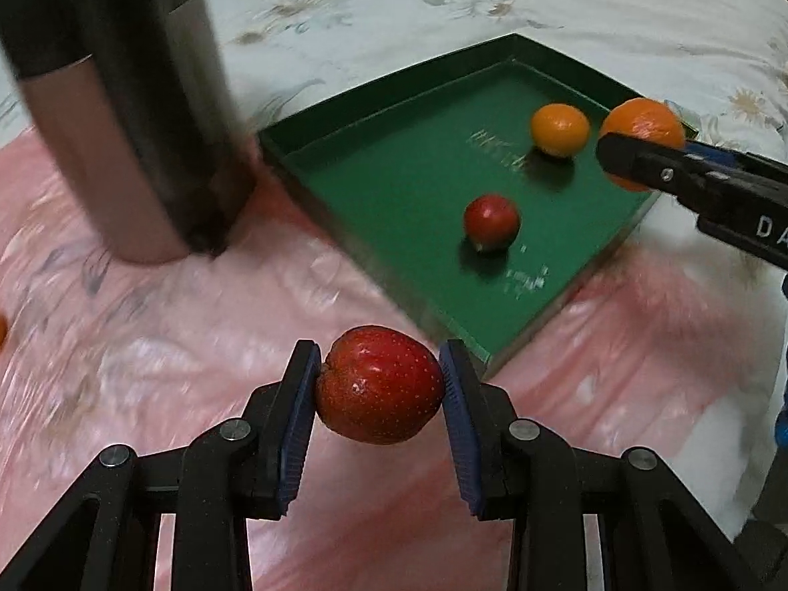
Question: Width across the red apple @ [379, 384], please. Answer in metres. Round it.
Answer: 0.03 metres

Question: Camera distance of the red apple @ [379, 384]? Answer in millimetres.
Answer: 97 millimetres

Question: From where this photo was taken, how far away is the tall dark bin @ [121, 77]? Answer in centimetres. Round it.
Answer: 12 centimetres

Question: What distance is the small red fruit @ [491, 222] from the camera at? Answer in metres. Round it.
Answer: 0.22 metres

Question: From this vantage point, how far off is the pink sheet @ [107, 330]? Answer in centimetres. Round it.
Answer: 21 centimetres

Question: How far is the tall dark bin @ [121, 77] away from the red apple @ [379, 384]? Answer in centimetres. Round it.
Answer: 14 centimetres

